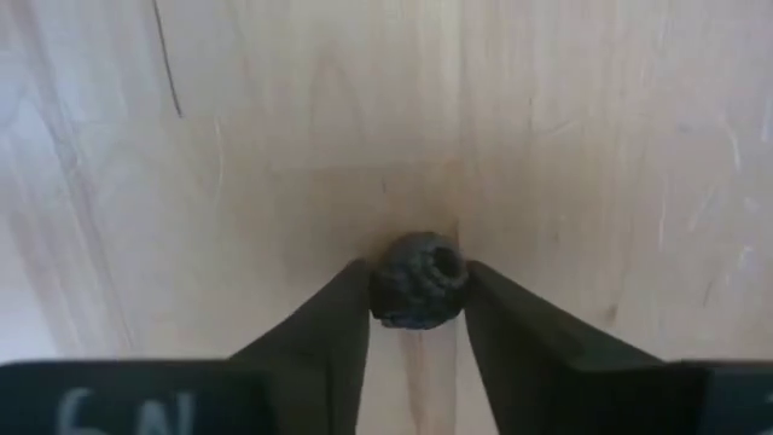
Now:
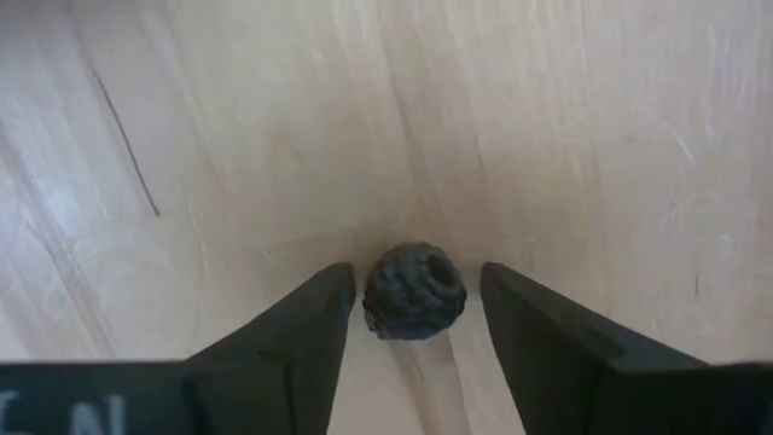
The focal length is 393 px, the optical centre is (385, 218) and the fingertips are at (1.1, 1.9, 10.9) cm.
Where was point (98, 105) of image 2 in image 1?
out of view
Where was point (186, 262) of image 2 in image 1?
[202, 174]
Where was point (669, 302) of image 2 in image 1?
[677, 305]
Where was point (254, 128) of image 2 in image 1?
[303, 37]
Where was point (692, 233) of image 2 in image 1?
[718, 238]
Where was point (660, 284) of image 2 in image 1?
[672, 285]
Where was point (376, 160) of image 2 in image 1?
[425, 99]
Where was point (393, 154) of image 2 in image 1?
[443, 96]
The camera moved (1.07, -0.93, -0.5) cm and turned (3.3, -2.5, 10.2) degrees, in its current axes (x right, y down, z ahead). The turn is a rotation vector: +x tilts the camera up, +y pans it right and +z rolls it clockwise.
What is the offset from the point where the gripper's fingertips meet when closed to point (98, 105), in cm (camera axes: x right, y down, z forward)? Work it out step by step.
Same point in image 1: out of view, so can't triangulate
Depth ≈ 9.0 cm
Right of the camera = (x - centre x) * depth / focal length = (98 - 385) * 9.0 / 393 = -6.6 cm
Down from the camera = (y - centre y) * depth / focal length = (105 - 218) * 9.0 / 393 = -2.6 cm
Offset = (right, down, depth) - fingertips = (-6.6, -2.6, 9.0) - (1.1, 1.9, 10.9) = (-7.7, -4.5, -1.9) cm
Would the fingertips close on that exact spot? no
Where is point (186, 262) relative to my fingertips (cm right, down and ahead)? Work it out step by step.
Same point in image 1: (202, 174)
Lens distortion: small
Corrected for the turn = (202, 174) rotated by (-3.3, 2.5, -10.2) degrees = (220, 228)
Shift in x = 220 - 186 = 34 px
Pixels from centre = 220 - 385 = -165 px
Depth = (focal length * move right - pixels from centre * move ahead) / shift = (393 * 1.07 - (-165) * (-0.5)) / 34 = (420.51 - 82.5) / 34 = 338.01 / 34 = 9.9 cm
Right of the camera = (x - centre x) * depth / focal length = (186 - 385) * 9.9 / 393 = -5.0 cm
Down from the camera = (y - centre y) * depth / focal length = (262 - 218) * 9.9 / 393 = 1.1 cm
Offset = (right, down, depth) - fingertips = (-5.0, 1.1, 9.9) - (1.1, 1.9, 10.9) = (-6.1, -0.8, -1.0) cm
Would the fingertips close on that exact spot? no
